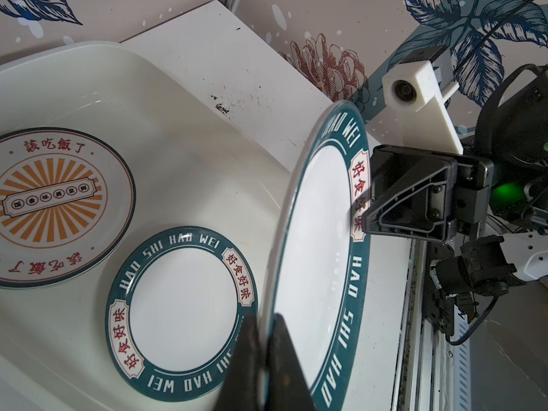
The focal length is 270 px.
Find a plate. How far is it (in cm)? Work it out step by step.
Location: (36, 199)
Opposite edges: (17, 131), (50, 284)
Apparent size = √((50 − 17)² + (284 − 131)²) = 157 px
Physical size ≈ 17.7 cm
Distance from the camera = focal length × physical size ÷ apparent size = 270 × 17.7 ÷ 157 = 30.4 cm
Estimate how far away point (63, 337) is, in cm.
28.7
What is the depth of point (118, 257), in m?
0.34
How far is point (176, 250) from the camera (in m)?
0.37
